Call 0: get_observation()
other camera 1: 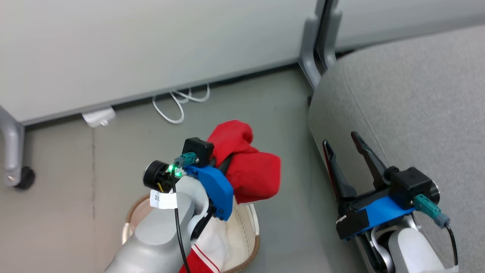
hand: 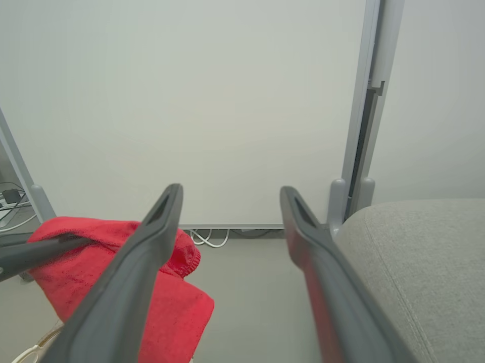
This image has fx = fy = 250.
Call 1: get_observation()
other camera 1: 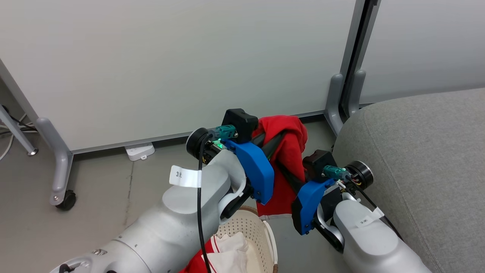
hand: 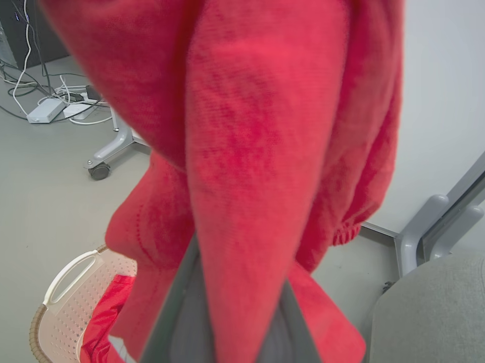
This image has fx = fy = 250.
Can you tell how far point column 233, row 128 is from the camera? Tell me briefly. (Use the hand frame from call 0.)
Roughly 64.7 cm from the viewpoint.
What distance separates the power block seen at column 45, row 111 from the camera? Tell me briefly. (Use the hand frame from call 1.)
104.8 cm or so.
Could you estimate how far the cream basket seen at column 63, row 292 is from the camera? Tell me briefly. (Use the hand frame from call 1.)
Roughly 40.9 cm.
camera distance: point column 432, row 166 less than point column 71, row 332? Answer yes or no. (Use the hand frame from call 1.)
No
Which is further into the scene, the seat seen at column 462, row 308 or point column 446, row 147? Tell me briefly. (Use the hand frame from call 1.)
Point column 446, row 147.
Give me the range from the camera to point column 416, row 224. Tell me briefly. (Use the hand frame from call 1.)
Somewhere near 65.2 cm.
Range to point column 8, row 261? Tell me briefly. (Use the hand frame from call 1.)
That's 56.6 cm.
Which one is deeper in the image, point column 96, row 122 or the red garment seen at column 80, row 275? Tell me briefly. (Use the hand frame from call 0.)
My answer is point column 96, row 122.
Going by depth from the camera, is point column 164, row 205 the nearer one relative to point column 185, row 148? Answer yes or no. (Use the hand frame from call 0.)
Yes
